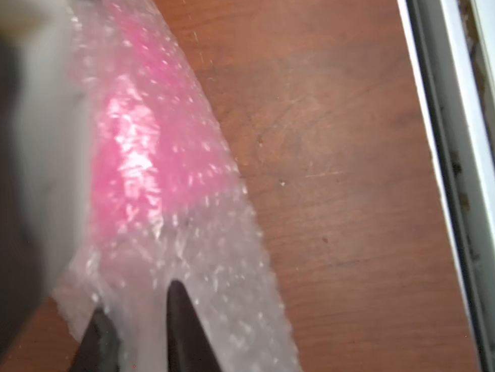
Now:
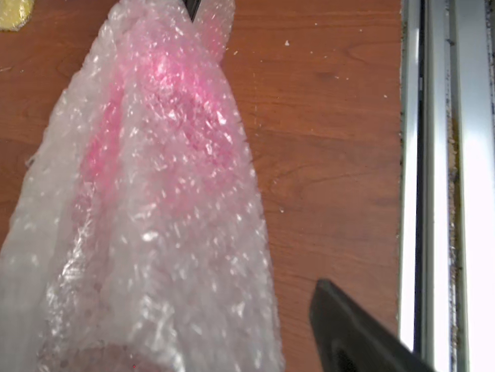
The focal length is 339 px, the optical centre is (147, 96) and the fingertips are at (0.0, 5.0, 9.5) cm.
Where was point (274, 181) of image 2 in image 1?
[259, 144]
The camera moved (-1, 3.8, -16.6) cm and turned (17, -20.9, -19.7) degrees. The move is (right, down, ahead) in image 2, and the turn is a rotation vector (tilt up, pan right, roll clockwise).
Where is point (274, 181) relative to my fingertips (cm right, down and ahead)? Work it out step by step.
Same point in image 1: (259, 144)
Lens distortion: small
Without the rotation = (259, 144) rotated by (-17, 20.9, 19.7) degrees = (393, 355)
Shift in y = 355 - 181 = 174 px
Pixels from centre = 355 - 96 = 259 px
Depth = (focal length * move down - pixels from centre * move ahead) / shift = (339 * 3.8 - 259 * (-16.6)) / 174 = (1288.2 - (-4299.4)) / 174 = 5587.6 / 174 = 32.1 cm
Right of the camera ~ 12.0 cm
Down from the camera ~ 7.5 cm
From the fingertips = (right, down, depth) - fingertips = (12.0, 7.5, 32.1) - (0.0, 5.0, 9.5) = (12.0, 2.5, 22.6) cm
Between the fingers? no
